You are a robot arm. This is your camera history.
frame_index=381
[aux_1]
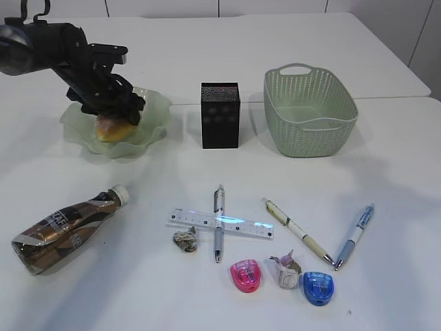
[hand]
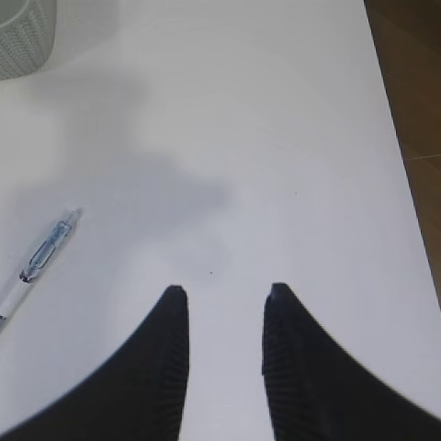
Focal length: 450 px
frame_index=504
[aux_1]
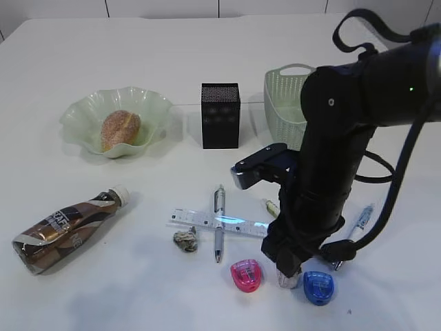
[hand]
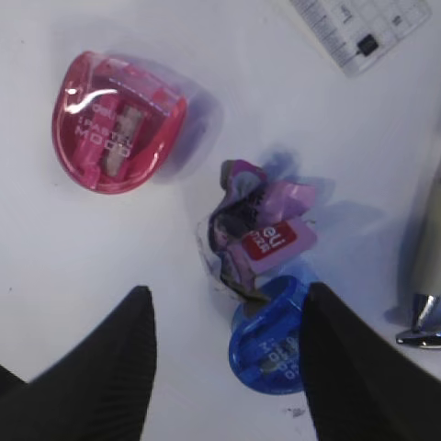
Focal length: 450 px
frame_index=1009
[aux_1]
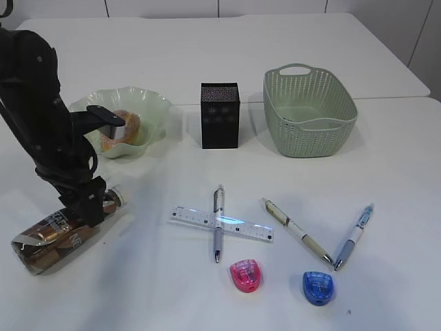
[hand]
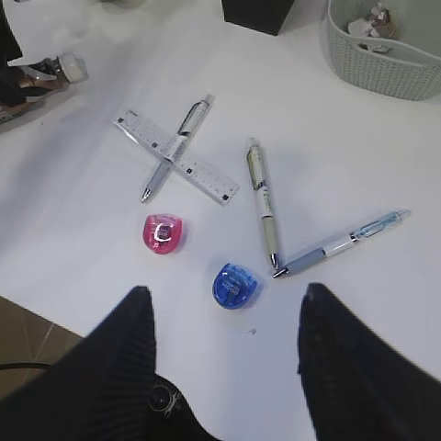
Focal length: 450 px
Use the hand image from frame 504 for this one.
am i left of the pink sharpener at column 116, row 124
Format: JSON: {"value": false}
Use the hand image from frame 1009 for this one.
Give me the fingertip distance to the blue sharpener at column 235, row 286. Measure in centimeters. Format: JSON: {"value_cm": 31.5}
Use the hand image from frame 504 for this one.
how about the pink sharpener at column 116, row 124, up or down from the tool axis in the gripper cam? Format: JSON {"value": "up"}
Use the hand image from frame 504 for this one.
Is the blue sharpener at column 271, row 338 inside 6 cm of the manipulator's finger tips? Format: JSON {"value": true}
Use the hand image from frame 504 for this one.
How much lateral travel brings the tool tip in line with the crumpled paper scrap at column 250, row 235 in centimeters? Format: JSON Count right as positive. {"right_cm": 0.8}
